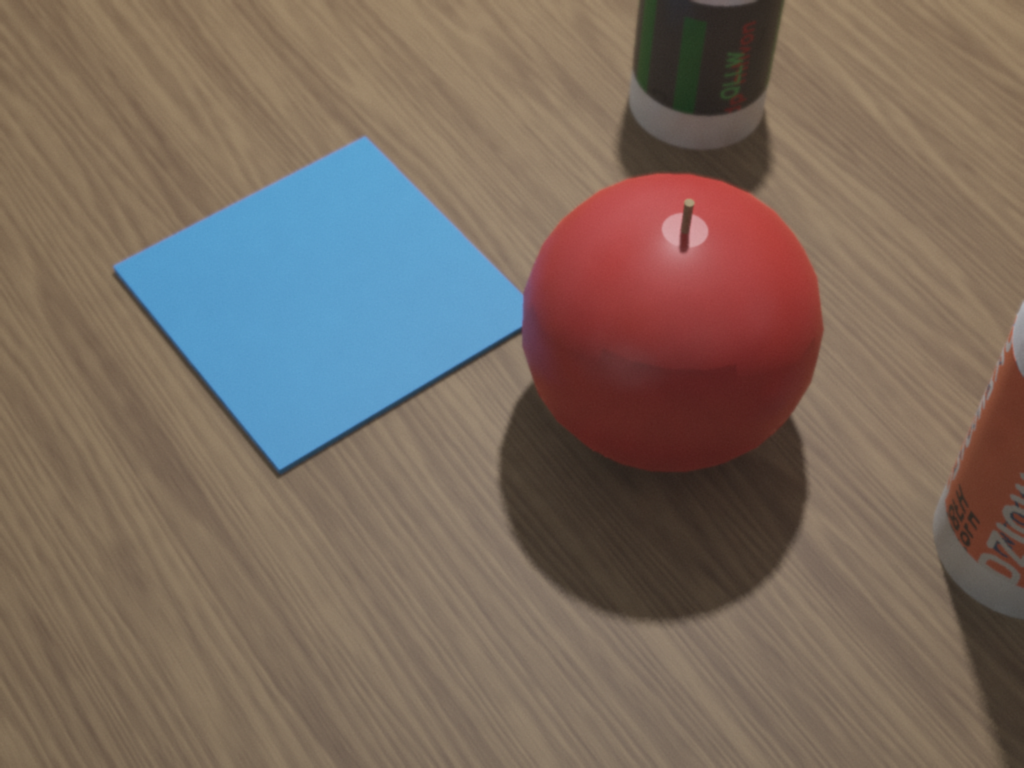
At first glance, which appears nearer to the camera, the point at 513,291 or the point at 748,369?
the point at 748,369

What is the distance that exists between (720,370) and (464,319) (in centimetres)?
10.6

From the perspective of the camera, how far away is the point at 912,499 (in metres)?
0.458

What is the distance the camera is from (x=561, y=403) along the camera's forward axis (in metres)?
0.430

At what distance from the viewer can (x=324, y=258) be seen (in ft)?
1.651

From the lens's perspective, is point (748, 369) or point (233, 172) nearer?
point (748, 369)

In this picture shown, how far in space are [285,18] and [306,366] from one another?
0.508 ft

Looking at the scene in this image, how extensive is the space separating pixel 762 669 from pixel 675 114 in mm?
191

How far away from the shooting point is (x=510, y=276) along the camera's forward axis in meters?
0.504

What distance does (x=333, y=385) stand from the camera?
47.4 centimetres

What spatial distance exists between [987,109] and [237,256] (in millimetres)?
254

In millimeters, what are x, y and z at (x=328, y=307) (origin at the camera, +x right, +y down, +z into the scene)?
(-55, -23, 492)

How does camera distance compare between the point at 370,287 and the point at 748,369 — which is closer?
the point at 748,369

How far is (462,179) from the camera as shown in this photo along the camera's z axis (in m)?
0.528

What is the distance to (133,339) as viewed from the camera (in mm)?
486

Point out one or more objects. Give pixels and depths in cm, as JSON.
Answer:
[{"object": "tile", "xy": [324, 301], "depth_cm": 49.3}]

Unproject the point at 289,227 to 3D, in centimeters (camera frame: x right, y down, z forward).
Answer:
(-6.9, -4.9, 51.0)

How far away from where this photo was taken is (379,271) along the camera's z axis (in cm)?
50.0
